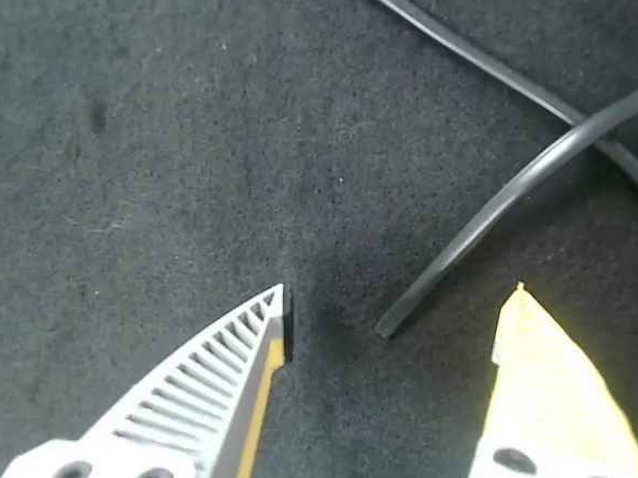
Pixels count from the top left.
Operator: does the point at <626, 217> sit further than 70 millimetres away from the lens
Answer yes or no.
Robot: yes
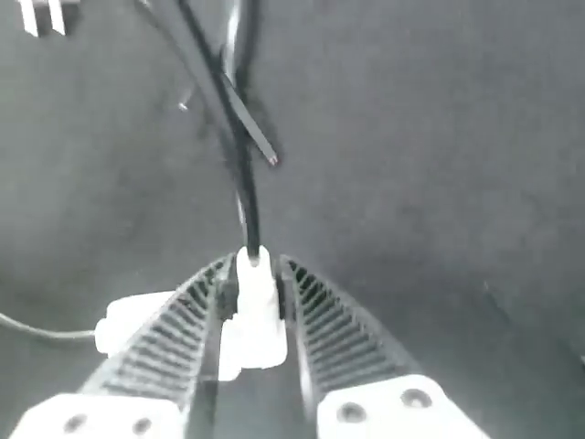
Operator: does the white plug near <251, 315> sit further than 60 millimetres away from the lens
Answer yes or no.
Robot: yes
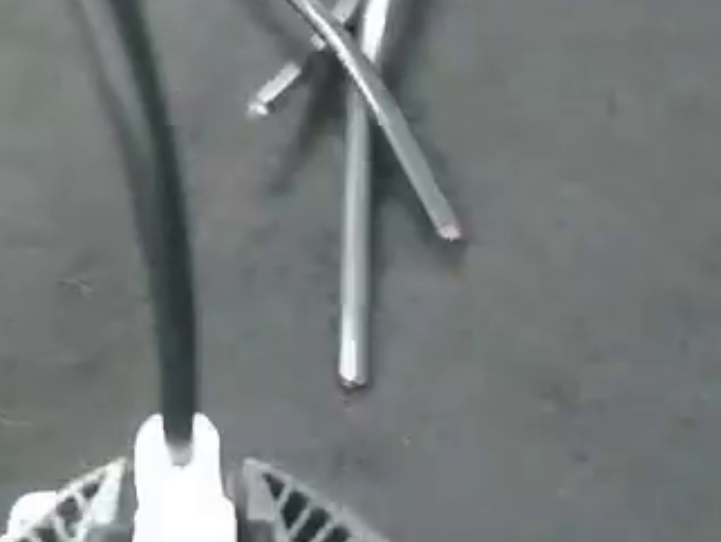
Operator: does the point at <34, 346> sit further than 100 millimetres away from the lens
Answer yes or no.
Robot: yes
